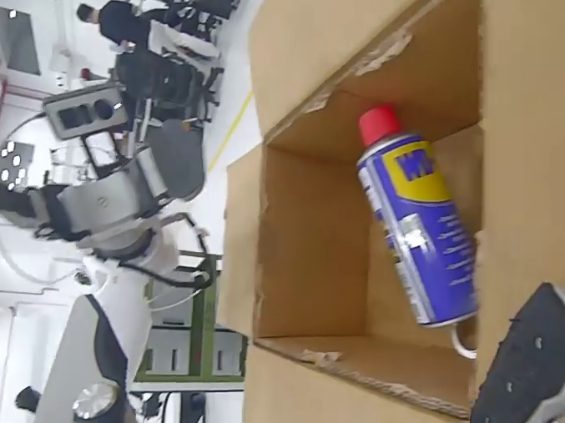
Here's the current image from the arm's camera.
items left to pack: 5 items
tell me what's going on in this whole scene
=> an open cardboard box fills much of the view, with a blue and yellow wd-40 can with a red cap lying inside. a grey and white robot arm is off to the left, and behind it there's a workshop or lab with a person in dark clothes and some black chairs. the view looks turned on its side.
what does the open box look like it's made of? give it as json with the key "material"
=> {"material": "cardboard"}
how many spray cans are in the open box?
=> just one
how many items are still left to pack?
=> there are 5 items left to pack.
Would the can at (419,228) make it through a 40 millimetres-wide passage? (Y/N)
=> N
